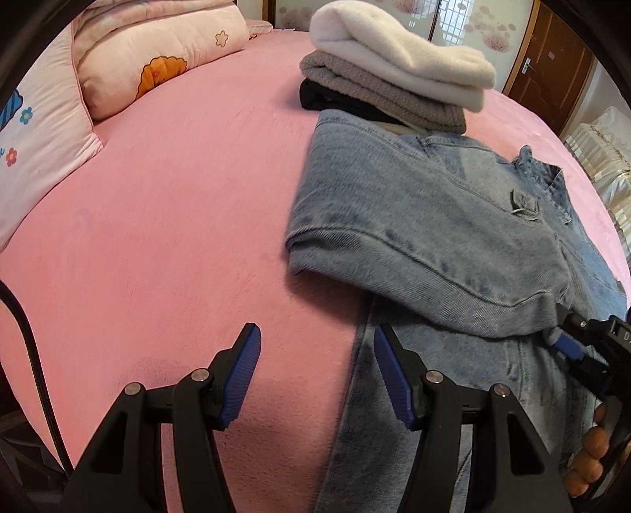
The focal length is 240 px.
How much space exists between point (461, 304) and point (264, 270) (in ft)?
0.442

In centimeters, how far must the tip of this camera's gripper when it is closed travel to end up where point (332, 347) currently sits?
2.6

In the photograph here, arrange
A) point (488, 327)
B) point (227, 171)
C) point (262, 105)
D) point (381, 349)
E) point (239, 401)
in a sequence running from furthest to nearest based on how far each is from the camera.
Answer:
point (262, 105)
point (227, 171)
point (488, 327)
point (381, 349)
point (239, 401)

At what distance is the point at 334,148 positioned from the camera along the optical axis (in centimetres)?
18.6

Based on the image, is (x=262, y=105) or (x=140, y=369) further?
(x=262, y=105)

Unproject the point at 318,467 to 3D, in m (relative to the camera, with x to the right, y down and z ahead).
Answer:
(0.003, 0.120, 0.108)

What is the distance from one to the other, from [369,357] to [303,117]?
12.34 inches

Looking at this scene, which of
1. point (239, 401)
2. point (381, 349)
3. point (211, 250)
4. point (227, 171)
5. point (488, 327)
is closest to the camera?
point (239, 401)

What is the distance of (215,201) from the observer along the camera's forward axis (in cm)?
19.4

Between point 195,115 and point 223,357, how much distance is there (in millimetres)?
358

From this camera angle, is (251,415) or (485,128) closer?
(251,415)

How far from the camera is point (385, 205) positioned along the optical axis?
0.528 feet

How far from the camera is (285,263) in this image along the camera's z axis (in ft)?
0.562

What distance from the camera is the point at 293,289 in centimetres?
16.3

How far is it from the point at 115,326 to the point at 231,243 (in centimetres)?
10.6

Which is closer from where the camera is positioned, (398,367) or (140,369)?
(398,367)

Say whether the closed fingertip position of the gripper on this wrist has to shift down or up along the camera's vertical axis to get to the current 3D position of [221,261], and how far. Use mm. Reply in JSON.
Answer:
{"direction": "up", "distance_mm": 39}

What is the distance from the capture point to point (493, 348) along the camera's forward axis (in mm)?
122

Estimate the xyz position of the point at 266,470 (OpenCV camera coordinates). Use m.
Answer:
(-0.028, 0.121, 0.104)

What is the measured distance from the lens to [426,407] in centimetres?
6.3

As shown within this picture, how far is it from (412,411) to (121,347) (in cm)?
16.0

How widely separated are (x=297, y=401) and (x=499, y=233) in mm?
213

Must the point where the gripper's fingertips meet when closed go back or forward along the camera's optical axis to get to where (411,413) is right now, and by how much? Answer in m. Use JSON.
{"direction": "back", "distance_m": 0.069}

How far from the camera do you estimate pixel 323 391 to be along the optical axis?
134mm

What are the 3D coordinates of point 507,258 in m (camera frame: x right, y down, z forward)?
(0.164, -0.007, 0.157)

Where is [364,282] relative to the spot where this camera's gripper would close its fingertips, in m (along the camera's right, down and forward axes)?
(0.030, -0.026, 0.007)

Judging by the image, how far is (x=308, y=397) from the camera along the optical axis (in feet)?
0.430
